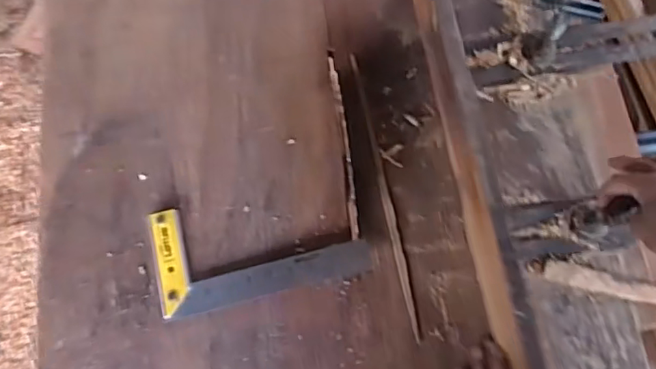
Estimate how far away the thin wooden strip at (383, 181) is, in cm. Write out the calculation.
Edges: (354, 55), (419, 344)
True size ≈ 37.7 cm
Size in pixels = sqrt((419 - 354)^2 + (344 - 55)^2) = 296 px
Focal length ≈ 550 px
Depth = focal length * true size / size in pixels = 550 * 37.7 / 296 = 70.1 cm
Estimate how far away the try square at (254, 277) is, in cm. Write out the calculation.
Edges: (159, 296), (369, 245)
True size ≈ 26.5 cm
Size in pixels = sqrt((369 - 159)^2 + (296 - 245)^2) = 216 px
Depth = focal length * true size / size in pixels = 550 * 26.5 / 216 = 67.5 cm
